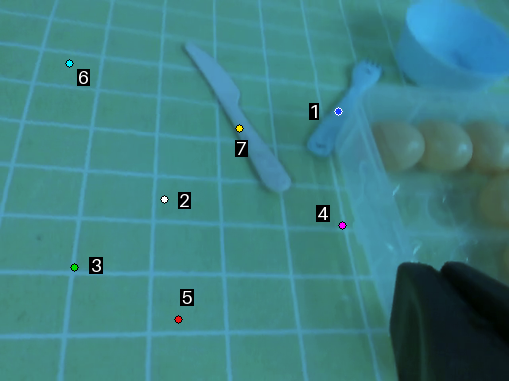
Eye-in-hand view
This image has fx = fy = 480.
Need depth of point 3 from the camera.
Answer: The depth is 31.3 cm.
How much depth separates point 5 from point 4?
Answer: Point 4 sits 6.5 cm further back.
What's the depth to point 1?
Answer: The depth is 43.7 cm.
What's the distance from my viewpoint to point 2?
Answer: That's 35.4 cm.
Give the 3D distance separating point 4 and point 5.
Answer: Around 14.4 cm, point to point.
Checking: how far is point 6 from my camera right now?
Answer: It's roughly 40.8 cm from the lens.
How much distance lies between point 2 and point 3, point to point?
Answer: About 7.7 cm apart.
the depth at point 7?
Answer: Maybe 40.3 cm.
